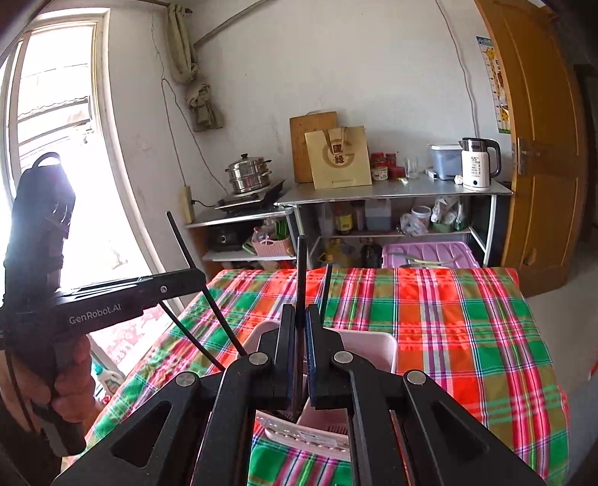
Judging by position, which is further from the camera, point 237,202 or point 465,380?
point 237,202

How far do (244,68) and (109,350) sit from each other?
239.3 cm

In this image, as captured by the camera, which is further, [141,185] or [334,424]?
[141,185]

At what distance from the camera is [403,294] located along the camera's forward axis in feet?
1.393

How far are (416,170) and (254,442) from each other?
1.433m

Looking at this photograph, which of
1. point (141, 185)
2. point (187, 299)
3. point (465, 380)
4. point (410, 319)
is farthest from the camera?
point (187, 299)

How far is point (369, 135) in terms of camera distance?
1.292 m

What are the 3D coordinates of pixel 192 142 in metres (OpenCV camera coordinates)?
(-0.726, -0.696, 1.392)

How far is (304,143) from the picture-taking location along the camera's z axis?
4.571 feet

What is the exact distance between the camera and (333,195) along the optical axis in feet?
3.640

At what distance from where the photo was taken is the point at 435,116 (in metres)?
1.092

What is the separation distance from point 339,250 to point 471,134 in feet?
3.939

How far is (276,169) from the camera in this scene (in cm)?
156.5

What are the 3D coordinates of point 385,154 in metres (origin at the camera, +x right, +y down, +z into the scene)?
(0.531, -0.547, 1.298)

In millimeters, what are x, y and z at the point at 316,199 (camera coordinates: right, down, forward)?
(81, -208, 1100)

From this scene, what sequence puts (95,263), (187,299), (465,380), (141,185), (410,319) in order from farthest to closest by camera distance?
(95,263) → (187,299) → (141,185) → (410,319) → (465,380)

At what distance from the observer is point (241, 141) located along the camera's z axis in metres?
1.538

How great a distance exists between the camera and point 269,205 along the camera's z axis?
127.1 cm

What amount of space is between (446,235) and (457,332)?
114.2 cm

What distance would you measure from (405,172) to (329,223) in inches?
22.41

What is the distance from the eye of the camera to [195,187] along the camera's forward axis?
1451mm

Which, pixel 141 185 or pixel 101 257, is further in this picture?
pixel 101 257

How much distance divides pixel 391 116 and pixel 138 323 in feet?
7.946
